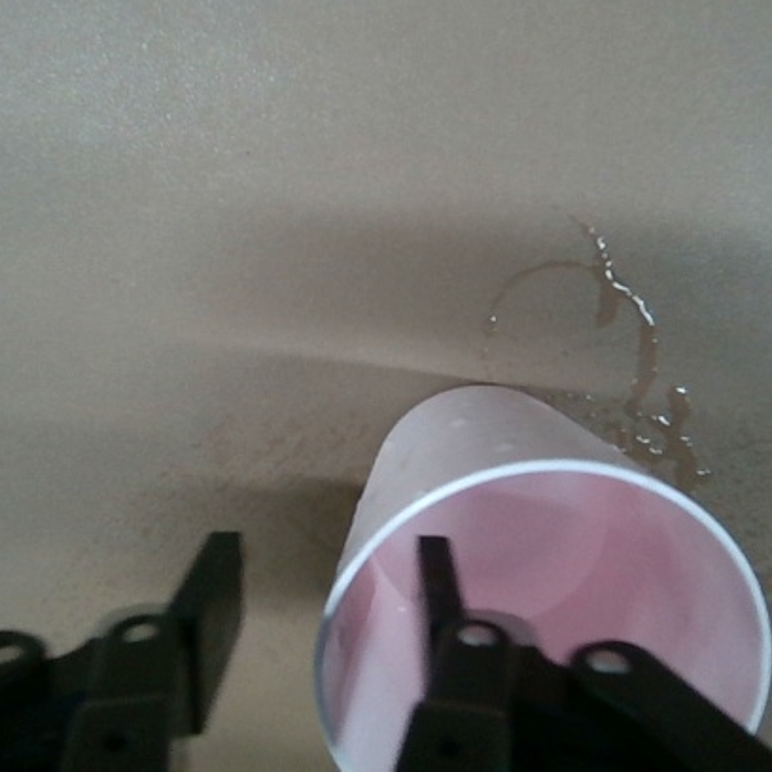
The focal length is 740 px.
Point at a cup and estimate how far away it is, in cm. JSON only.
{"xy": [579, 549], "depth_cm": 20.1}
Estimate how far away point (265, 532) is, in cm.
20.9
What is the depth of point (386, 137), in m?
0.187
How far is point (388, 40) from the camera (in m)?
0.183
